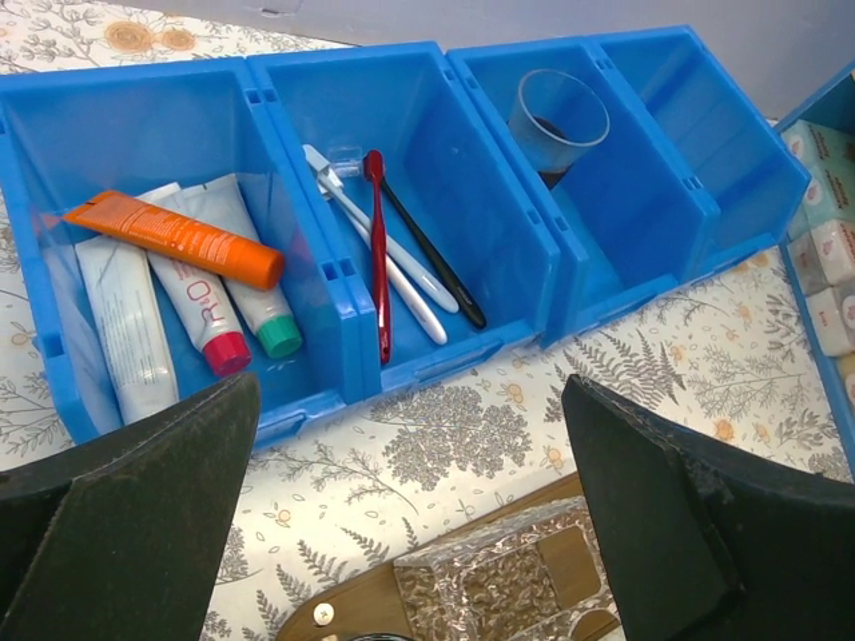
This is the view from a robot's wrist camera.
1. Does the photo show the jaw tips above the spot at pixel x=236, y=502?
Yes
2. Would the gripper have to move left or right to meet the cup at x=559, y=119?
Right
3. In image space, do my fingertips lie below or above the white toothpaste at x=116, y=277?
Below
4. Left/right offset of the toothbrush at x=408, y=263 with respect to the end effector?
Left 0.007 m
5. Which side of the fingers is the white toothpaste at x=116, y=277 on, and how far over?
Left 0.204 m
